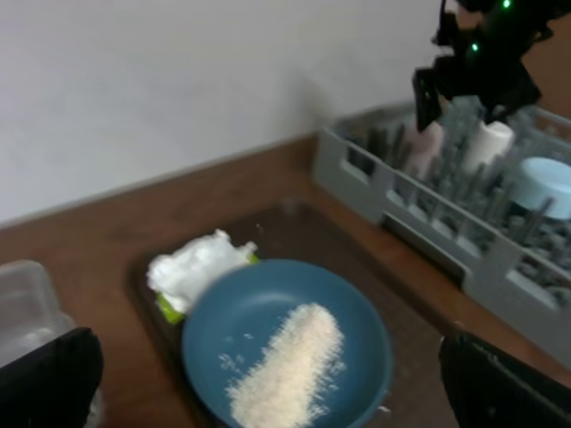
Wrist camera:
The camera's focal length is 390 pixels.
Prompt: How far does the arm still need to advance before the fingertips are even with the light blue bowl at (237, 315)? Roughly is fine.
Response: 27 cm

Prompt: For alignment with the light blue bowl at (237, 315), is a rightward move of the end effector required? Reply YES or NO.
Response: NO

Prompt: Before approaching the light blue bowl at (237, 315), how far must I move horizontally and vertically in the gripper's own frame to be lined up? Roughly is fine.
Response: 4 cm left, then 22 cm down

